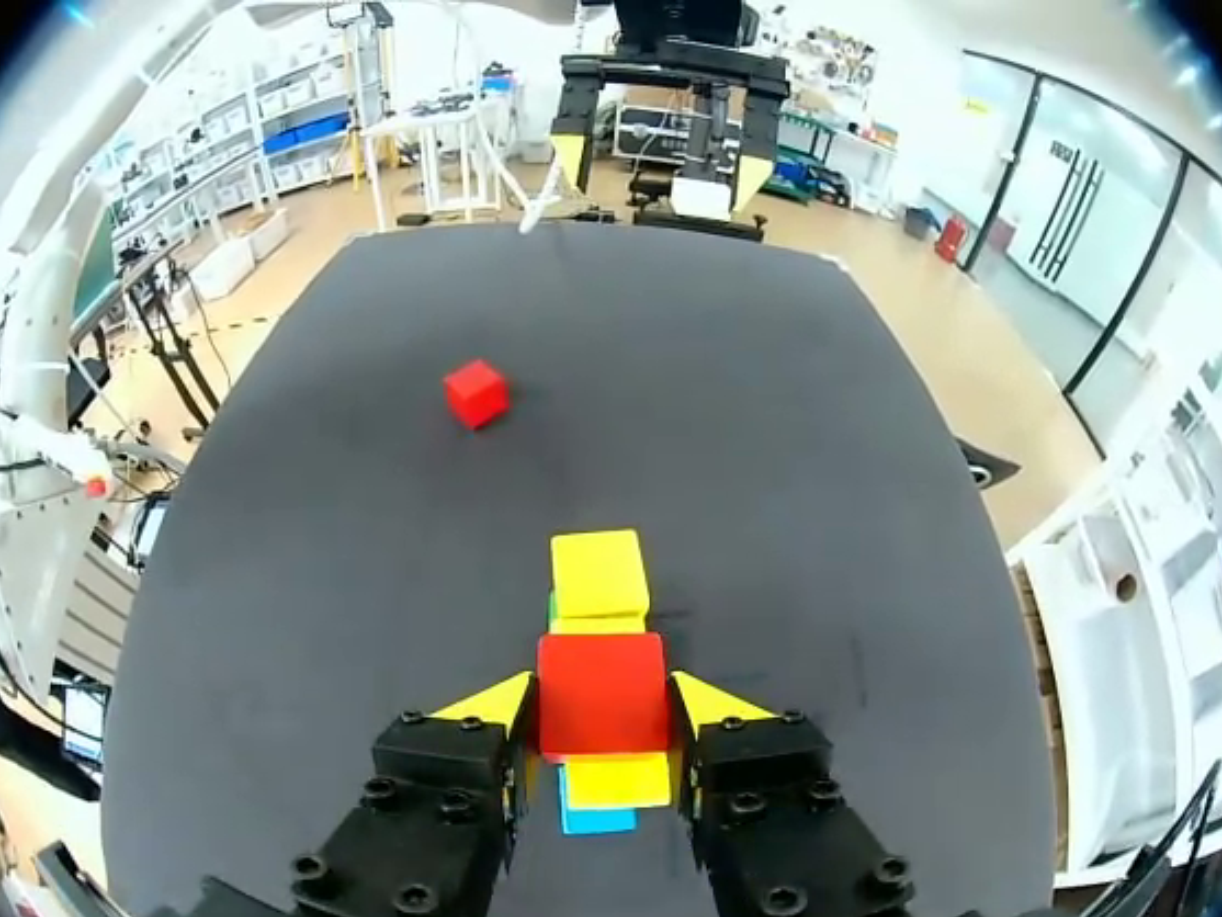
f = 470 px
Does a 2 inches opening suffice to grasp the yellow cube seen at (597,569) across its width?
[a] Yes
[b] No
a
Which one is deeper in the image, the yellow cube seen at (597,569) or the small red cube seen at (477,389)?
[a] the small red cube
[b] the yellow cube
a
